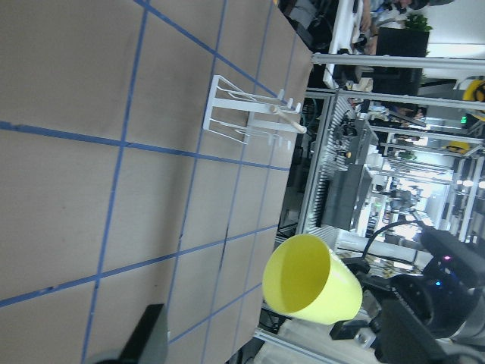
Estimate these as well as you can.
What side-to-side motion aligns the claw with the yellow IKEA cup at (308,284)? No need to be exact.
right: 5 cm
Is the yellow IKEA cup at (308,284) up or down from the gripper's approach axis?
down
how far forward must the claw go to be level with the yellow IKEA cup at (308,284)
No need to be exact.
approximately 16 cm
